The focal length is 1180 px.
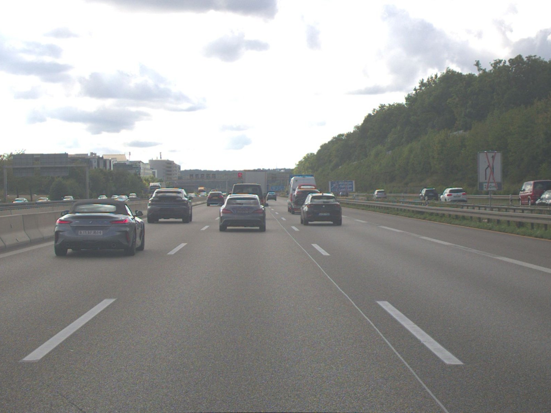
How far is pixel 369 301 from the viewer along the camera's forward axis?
53.8ft

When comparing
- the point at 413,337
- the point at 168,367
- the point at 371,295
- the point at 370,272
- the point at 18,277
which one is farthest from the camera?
the point at 370,272

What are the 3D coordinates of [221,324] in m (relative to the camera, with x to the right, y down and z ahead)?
(-0.61, 1.34, 13.50)

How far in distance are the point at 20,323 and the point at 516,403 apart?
6.82 meters

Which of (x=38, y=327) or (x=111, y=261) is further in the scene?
(x=111, y=261)

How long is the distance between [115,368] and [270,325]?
11.9 ft

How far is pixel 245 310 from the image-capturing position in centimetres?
1518

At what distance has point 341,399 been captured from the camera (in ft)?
28.6

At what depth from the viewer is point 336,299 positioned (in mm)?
16871

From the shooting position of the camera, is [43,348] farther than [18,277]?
No

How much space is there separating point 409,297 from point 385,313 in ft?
7.39

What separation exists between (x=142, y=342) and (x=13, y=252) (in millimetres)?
16994

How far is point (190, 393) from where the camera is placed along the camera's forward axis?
8905 mm

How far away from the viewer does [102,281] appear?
1965cm

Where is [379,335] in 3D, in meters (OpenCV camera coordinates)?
(1.10, 1.36, 12.49)

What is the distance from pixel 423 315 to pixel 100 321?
3990 millimetres

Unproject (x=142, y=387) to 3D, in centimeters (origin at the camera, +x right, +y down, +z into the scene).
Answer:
(-103, 140, 917)

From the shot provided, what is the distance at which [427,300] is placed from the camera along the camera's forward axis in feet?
54.4

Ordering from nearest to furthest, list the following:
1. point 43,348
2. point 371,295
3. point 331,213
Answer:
point 43,348, point 371,295, point 331,213

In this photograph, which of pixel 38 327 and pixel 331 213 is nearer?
pixel 38 327

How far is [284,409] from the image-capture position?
8.37 metres

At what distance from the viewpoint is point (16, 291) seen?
58.3 ft

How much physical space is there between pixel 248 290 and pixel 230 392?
932 centimetres
